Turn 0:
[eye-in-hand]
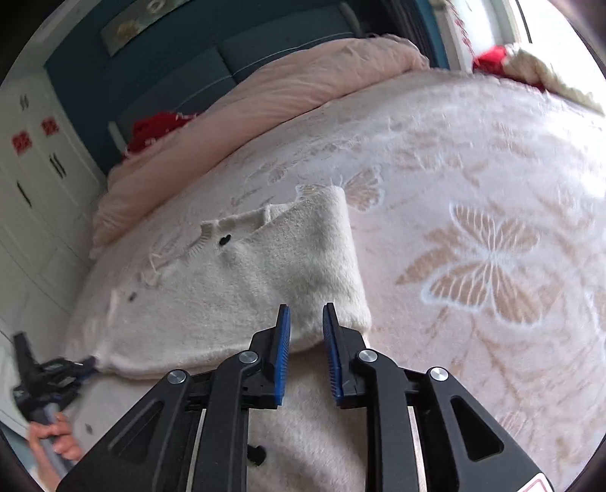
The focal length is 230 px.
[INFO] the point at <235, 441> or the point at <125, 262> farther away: The point at <125, 262>
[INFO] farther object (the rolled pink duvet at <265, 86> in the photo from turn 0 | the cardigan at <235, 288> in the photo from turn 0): The rolled pink duvet
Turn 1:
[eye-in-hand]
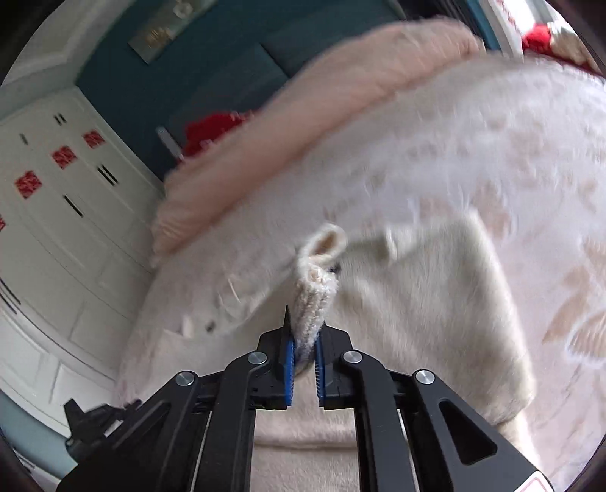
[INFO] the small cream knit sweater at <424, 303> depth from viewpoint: 17.2 centimetres
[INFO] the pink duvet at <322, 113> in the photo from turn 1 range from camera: 62.1 centimetres
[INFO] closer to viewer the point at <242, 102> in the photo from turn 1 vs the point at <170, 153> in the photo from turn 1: The point at <242, 102> in the photo from turn 1
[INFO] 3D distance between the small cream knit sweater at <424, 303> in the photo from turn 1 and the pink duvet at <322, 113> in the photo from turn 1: 65.1 centimetres
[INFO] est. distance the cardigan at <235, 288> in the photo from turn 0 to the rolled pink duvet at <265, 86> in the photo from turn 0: 83.8 centimetres
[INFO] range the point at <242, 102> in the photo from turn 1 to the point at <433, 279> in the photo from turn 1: 152.0 centimetres
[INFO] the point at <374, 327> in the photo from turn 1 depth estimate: 18.8 centimetres
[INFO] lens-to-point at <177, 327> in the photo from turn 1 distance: 41.3 centimetres
